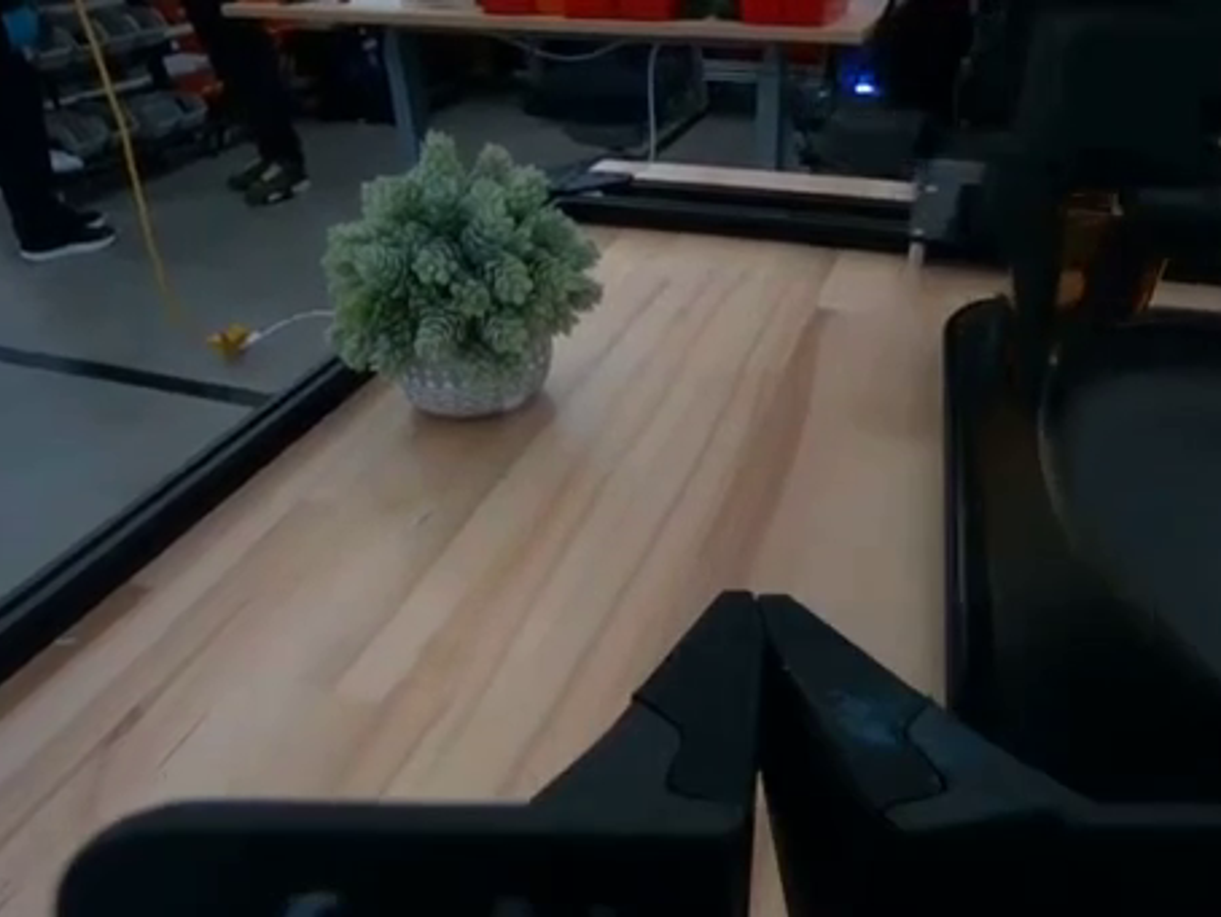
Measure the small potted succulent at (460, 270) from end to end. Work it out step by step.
Actual span ≈ 13.5 cm
Edges: (390, 376), (529, 168)
Apparent span = √((529 − 390)² + (376 − 168)²) = 250 px
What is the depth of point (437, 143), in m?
0.45
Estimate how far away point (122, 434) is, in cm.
212.2
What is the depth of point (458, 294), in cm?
41.9
